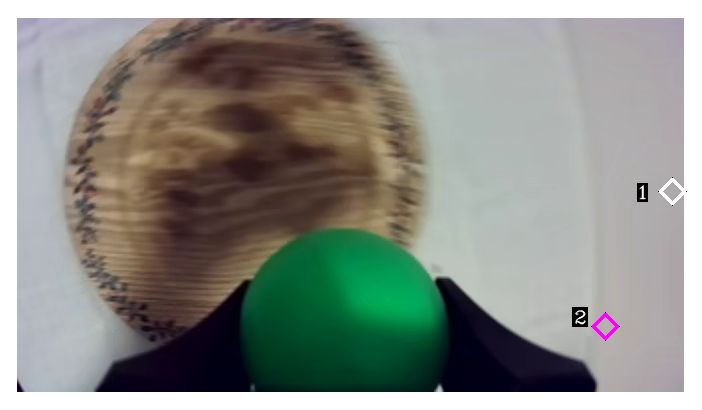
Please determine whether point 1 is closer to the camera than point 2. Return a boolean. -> true
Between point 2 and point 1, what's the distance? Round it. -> 9 inches
